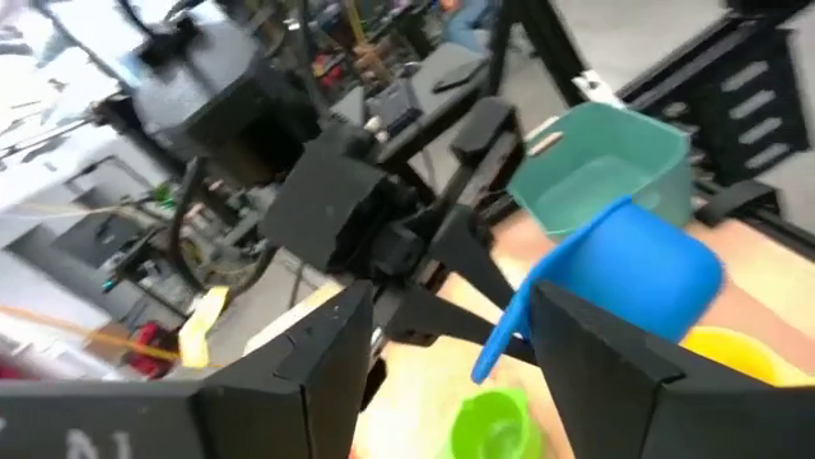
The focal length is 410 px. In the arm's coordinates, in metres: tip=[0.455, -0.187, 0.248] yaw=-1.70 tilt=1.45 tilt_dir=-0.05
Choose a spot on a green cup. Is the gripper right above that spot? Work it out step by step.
Green cup: at (497, 432)
Spot straight below the gripper: (485, 346)
Error right in the picture ≈ -0.095 m, after correcting for the viewing angle (in raw pixels, the point is right of the landing spot)
Error up in the picture ≈ 0.137 m, after correcting for the viewing angle (in raw pixels, the point is below the landing spot)
Picture right, in the arm's axes = (cos(yaw), sin(yaw)) = (cos(-1.70), sin(-1.70)) = (-0.129, -0.992)
Picture up, in the arm's axes = (-sin(yaw), cos(yaw)) = (0.992, -0.129)
Move = error right · picture right + error up · picture up = -0.095 · (-0.129, -0.992) + 0.137 · (0.992, -0.129) = (0.148, 0.077) m
Target = tip + move = (0.455, -0.187) + (0.148, 0.077) = (0.603, -0.110) m
Length of the move = √(0.148² + 0.077²) = 0.167 m
Lined up (within 0.02 m)? 0.167 ≥ 0.02, so no
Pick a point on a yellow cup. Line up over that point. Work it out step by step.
Yellow cup: at (722, 344)
Spot straight below the gripper: (485, 346)
Error right in the picture ≈ 0.080 m
Error up in the picture ≈ 0.106 m
Picture right, in the arm's axes = (cos(yaw), sin(yaw)) = (cos(-1.70), sin(-1.70)) = (-0.129, -0.992)
Picture up, in the arm's axes = (-sin(yaw), cos(yaw)) = (0.992, -0.129)
Move = error right · picture right + error up · picture up = 0.080 · (-0.129, -0.992) + 0.106 · (0.992, -0.129) = (0.095, -0.093) m
Target = tip + move = (0.455, -0.187) + (0.095, -0.093) = (0.550, -0.280) m
Length of the move = √(0.095² + (-0.093)²) = 0.133 m
Lined up to begin with (within 0.02 m)? 0.133 ≥ 0.02, so no
